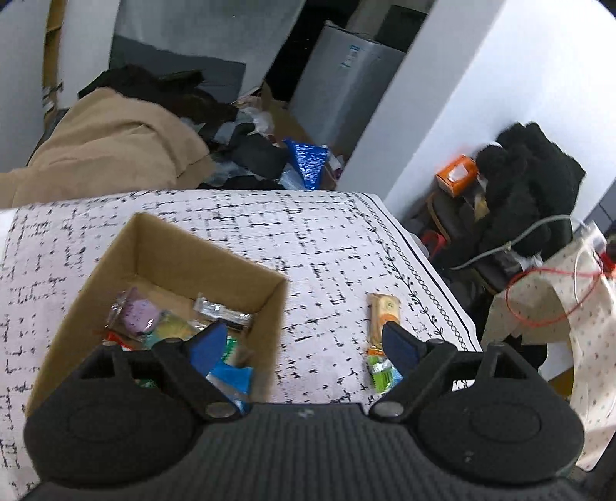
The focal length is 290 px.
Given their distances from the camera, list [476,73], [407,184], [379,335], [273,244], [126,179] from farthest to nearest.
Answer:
[407,184], [476,73], [126,179], [273,244], [379,335]

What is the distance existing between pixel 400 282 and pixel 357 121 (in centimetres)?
103.2

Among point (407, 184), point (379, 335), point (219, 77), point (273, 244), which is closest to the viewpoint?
point (379, 335)

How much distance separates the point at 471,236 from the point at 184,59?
5.418 feet

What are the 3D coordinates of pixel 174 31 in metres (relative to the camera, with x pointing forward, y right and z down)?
(1.082, -0.718, -1.235)

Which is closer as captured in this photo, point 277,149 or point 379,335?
point 379,335

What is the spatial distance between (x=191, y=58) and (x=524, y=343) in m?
2.074

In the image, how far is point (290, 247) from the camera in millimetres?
387

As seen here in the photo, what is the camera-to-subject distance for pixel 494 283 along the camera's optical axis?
2.198 feet

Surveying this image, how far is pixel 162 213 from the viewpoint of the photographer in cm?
34.6

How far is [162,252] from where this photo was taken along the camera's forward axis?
0.234 metres

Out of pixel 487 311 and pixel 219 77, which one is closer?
pixel 487 311

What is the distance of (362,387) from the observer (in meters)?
0.288

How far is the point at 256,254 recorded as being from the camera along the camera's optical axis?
1.194 feet

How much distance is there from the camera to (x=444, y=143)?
0.751 meters

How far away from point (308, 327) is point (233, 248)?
13.7 centimetres

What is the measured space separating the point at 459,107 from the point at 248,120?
3.332 ft

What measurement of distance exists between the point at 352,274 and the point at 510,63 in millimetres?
832

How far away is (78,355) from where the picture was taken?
0.150 metres

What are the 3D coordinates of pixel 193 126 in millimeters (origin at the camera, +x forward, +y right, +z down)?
(1116, -497, -581)

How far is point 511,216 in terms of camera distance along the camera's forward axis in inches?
23.33

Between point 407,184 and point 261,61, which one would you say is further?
point 261,61

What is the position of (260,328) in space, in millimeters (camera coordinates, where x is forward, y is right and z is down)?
(254, -41, 66)
